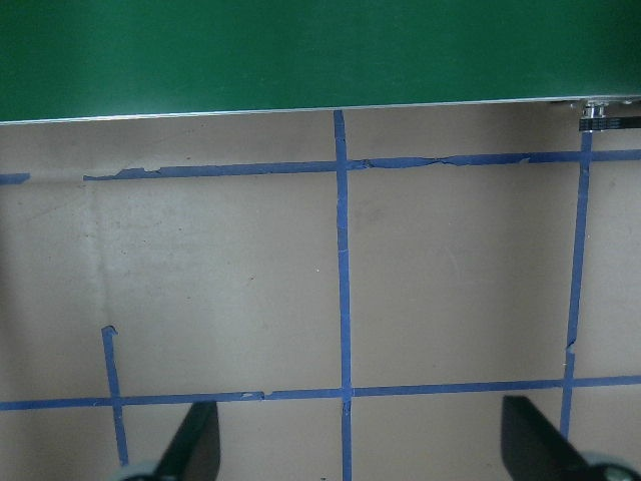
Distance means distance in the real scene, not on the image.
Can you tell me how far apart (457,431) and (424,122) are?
0.35 meters

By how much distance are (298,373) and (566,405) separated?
31.2 centimetres

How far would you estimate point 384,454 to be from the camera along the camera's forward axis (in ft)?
1.78

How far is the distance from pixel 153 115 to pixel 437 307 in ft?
1.12

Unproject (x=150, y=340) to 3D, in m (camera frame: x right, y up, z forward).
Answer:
(-0.192, -0.111, 0.512)

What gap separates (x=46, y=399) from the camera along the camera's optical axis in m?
0.52

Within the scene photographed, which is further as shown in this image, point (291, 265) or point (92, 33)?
point (291, 265)

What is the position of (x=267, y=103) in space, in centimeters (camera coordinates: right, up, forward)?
(-4.5, 10.8, 36.6)

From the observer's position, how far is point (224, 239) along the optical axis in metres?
0.49

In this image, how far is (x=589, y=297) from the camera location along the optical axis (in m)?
0.51

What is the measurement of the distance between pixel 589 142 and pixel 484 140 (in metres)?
0.11

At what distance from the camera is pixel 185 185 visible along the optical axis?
479mm

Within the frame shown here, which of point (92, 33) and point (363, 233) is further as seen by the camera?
point (363, 233)

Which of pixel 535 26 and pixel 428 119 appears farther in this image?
pixel 428 119

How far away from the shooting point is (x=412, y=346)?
0.52 meters

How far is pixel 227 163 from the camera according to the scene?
475mm

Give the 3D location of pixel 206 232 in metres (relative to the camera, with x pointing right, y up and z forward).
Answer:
(-0.124, 0.007, 0.490)

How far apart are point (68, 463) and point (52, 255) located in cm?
25.1

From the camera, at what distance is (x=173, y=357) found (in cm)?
51.6

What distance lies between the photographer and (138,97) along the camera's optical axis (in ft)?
1.20

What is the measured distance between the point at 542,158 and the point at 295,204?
0.26 metres
